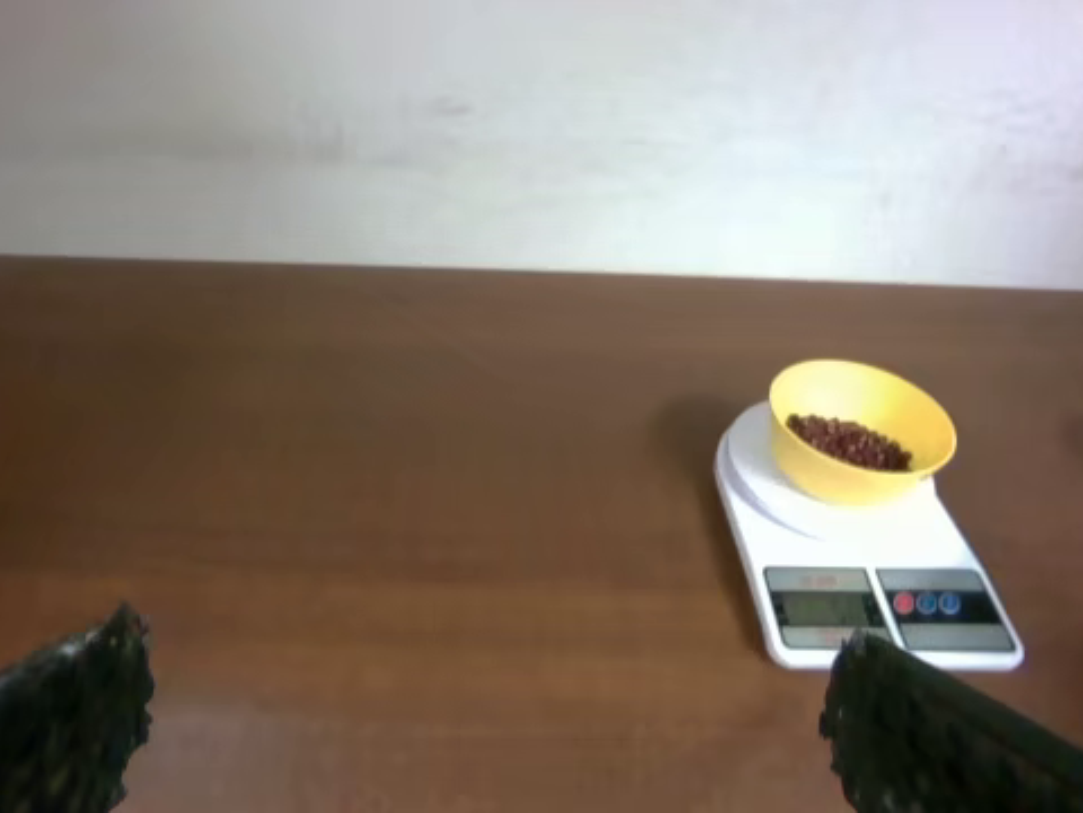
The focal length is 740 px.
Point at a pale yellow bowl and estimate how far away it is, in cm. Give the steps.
Position in the image: (849, 391)
Endpoints: (772, 432), (955, 432)
Span in the image = 955 - 772 = 183 px
True span ~ 12.4 cm
Depth = focal length * true span / span in the image = 740 * 12.4 / 183 = 50.1 cm
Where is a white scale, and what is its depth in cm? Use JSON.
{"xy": [869, 567], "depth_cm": 47.0}
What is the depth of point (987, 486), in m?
0.567
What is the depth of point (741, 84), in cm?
68.7
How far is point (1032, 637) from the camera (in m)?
0.459
